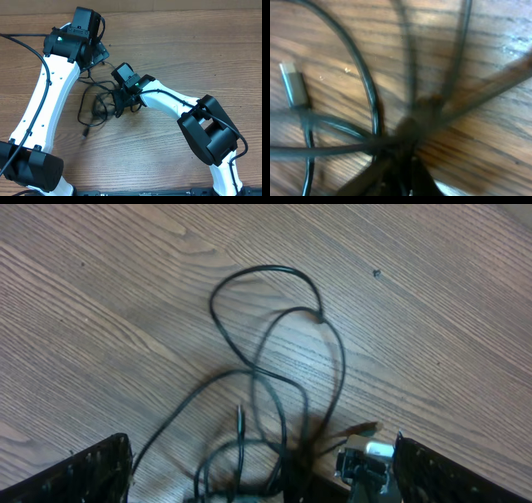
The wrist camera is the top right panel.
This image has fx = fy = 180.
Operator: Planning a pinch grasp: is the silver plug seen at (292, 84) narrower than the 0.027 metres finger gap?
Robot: Yes
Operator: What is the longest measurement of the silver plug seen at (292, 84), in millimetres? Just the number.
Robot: 30
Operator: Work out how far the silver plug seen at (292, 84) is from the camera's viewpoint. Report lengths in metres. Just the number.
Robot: 0.113
